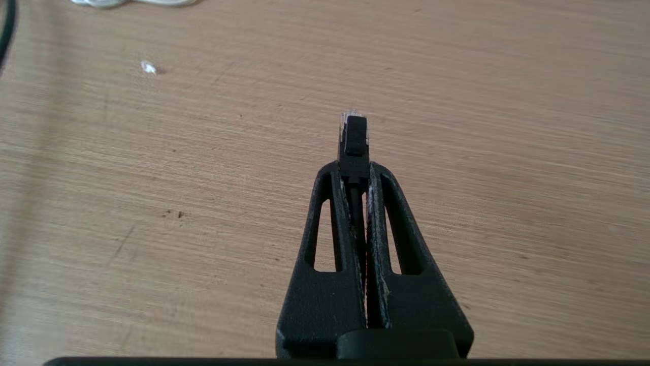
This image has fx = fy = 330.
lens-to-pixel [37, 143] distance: 180 mm
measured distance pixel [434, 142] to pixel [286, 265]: 107 mm
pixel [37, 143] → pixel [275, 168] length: 133 mm
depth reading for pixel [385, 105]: 196 mm
